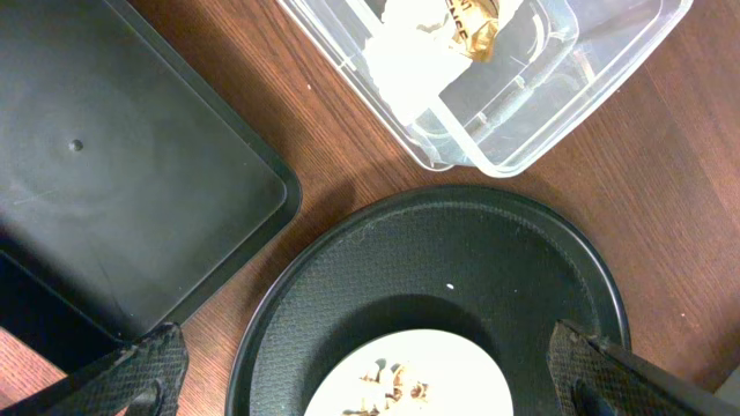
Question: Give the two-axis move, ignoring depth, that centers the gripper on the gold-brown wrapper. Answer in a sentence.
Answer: In its own frame, the gripper should go toward the gold-brown wrapper by 7.8 cm right and 7.5 cm up.

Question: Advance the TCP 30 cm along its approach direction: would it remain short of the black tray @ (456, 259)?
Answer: No.

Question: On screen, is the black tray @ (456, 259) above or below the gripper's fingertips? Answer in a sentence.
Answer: In the frame, the black tray @ (456, 259) is above the gripper's fingertips.

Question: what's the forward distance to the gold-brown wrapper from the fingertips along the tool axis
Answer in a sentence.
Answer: Projected onto the approach axis, the distance from the fingertips to the gold-brown wrapper comes to 22.4 cm.

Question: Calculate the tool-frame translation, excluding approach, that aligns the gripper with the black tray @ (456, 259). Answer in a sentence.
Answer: The alignment correction needed for the black tray @ (456, 259) in the tool frame is 7.4 cm right and 10.9 cm down.

